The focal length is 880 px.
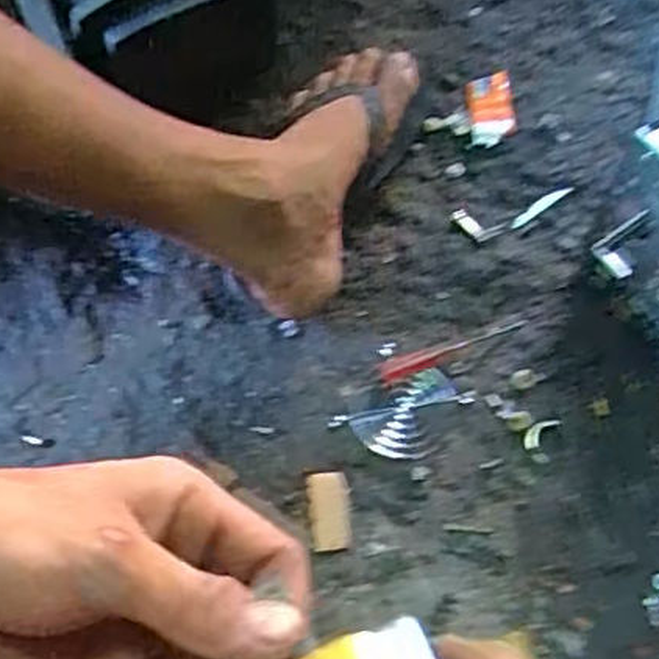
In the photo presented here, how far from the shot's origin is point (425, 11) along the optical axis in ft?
2.571

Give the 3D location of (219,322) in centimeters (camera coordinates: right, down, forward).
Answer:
(-8.2, -0.5, 65.9)

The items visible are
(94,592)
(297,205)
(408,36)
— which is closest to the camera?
(94,592)

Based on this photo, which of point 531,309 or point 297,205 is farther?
point 531,309

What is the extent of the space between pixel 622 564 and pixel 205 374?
12.62 inches

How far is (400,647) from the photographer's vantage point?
24.0 centimetres

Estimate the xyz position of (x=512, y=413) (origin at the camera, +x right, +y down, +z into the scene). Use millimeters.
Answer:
(134, 61, 639)

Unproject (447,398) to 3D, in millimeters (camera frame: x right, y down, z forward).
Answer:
(86, 51, 640)

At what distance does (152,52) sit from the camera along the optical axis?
24.83 inches

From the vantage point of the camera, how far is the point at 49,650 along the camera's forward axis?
290 mm

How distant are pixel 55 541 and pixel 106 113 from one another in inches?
12.66

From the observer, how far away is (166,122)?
550mm

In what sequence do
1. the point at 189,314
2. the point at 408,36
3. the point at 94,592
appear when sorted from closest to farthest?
the point at 94,592 → the point at 189,314 → the point at 408,36

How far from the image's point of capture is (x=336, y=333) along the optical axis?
657mm

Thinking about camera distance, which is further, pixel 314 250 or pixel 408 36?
pixel 408 36

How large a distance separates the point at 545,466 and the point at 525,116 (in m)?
0.300

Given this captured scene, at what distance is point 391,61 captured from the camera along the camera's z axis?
0.699 metres

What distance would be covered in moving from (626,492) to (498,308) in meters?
0.163

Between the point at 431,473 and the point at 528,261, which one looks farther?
the point at 528,261

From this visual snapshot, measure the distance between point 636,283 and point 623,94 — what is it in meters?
0.211

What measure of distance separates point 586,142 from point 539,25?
0.126 metres

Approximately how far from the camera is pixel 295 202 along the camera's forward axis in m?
0.597

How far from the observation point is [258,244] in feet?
1.970
